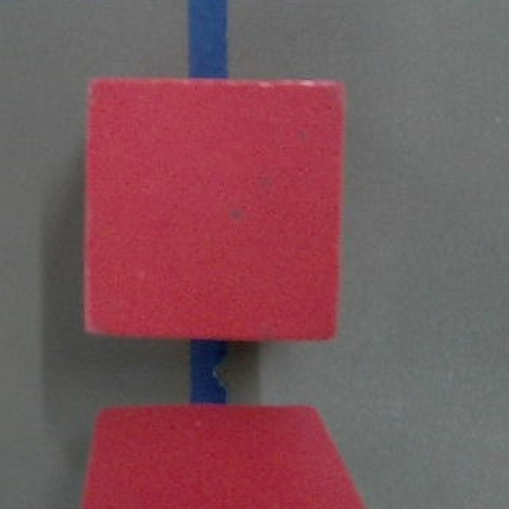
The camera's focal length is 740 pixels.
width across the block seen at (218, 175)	2 inches
